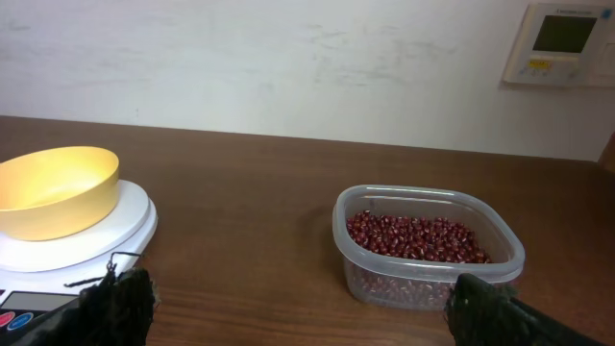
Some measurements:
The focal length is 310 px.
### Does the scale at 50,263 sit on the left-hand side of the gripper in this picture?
yes

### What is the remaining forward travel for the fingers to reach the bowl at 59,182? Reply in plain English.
24.0 centimetres in the pointing direction.

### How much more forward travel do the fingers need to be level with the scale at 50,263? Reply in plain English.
Still 14.1 centimetres.

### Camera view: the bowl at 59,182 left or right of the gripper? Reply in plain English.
Left, that's it.

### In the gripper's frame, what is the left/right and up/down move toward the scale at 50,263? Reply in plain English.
It's 22.5 centimetres left and 11.5 centimetres down.

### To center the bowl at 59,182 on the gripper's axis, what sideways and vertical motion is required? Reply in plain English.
It's 28.0 centimetres left and 8.4 centimetres down in the gripper's frame.

